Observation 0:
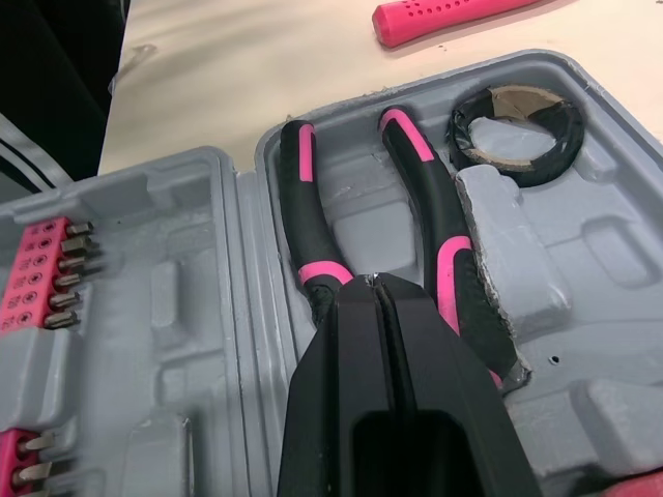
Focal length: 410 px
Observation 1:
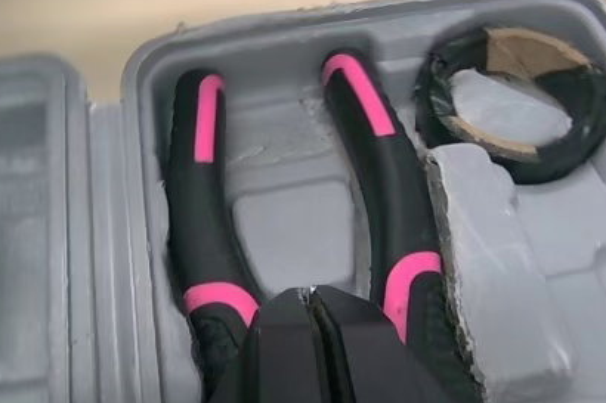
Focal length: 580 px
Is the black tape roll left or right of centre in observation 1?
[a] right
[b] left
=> a
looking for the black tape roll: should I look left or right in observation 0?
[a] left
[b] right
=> b
